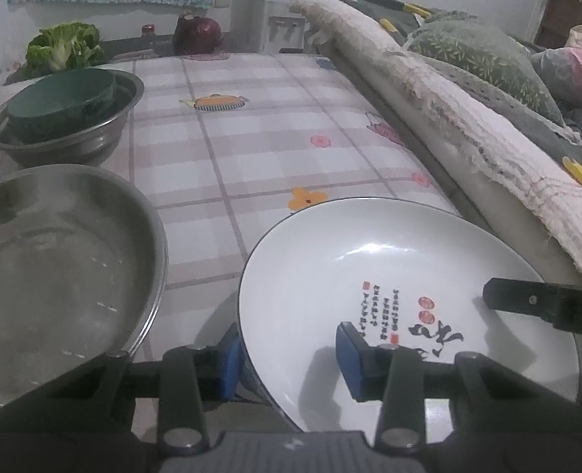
<question>The smaller steel bowl at (101,139) or the checked tablecloth at (249,144): which one is nearer the camera?</question>
<answer>The smaller steel bowl</answer>
<question>Find the depth of the dark red teapot at (198,33).</question>
<answer>599 mm</answer>
<question>The checked tablecloth at (249,144) and the large steel bowl at (22,273): distance?</question>
<answer>233 mm</answer>
<question>From the viewpoint of this shot, is the green vegetable at (64,43) under 1000 mm away?</question>
<answer>Yes</answer>
<question>How far from the camera would you say the large steel bowl at (22,273) is?</question>
<answer>205 mm</answer>
<question>Find the depth of point (382,145).</question>
<answer>381 mm</answer>
<question>Which is closer to the camera if you compare the white plate at (388,273) and point (432,351)?</question>
<answer>Point (432,351)</answer>
<question>what depth is point (246,322) at</question>
<answer>145 mm</answer>
